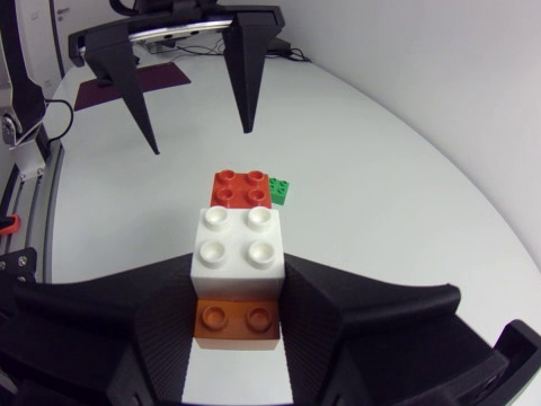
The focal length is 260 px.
Operator: Is pixel column 391, row 234 set back farther from the camera than pixel column 392, row 142?
A. Yes B. No
Robot: B
Operator: What distance separates the orange-brown brick at column 237, row 321 from the camera?
A. 88 millimetres B. 190 millimetres
Robot: A
Operator: Say the depth of the red brick at column 242, row 188.
A. 17 millimetres B. 70 millimetres C. 35 millimetres D. 142 millimetres
Robot: D
Operator: Tell me the distance from the camera to pixel column 210, row 60.
A. 824 millimetres B. 1327 millimetres
Robot: A
Operator: Tell me the distance from the viewpoint to the white brick at column 241, row 244.
A. 92 millimetres B. 333 millimetres C. 217 millimetres D. 141 millimetres
Robot: A
Operator: What is the distance between the red brick at column 242, row 188 and pixel column 115, row 354, measured point to point?
A. 72 millimetres B. 45 millimetres C. 116 millimetres
Robot: C
Operator: Work out how far pixel column 170, row 166 is from the camera's viewpoint.
A. 863 millimetres B. 405 millimetres
Robot: B
Operator: Give me the range from the camera to pixel column 264, row 202.
A. 135 millimetres B. 70 millimetres C. 37 millimetres D. 19 millimetres
Robot: A
